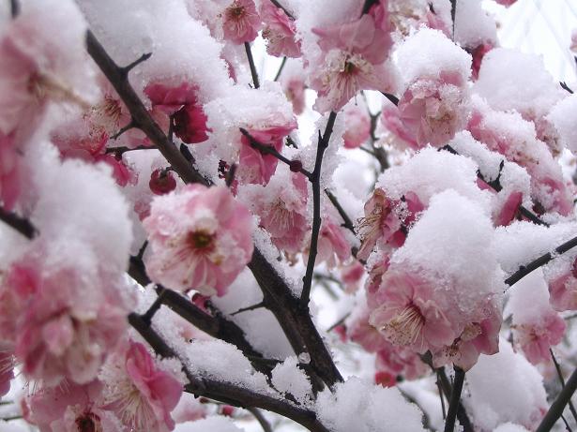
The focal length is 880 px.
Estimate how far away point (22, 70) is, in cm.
16.9
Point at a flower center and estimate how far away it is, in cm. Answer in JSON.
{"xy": [404, 326], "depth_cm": 21.8}
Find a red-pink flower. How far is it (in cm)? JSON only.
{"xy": [198, 239], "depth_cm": 18.8}
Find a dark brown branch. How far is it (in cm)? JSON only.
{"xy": [258, 262], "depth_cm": 25.8}
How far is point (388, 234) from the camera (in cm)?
24.6
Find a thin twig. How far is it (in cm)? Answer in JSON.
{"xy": [317, 207], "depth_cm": 24.2}
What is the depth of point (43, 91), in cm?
17.4
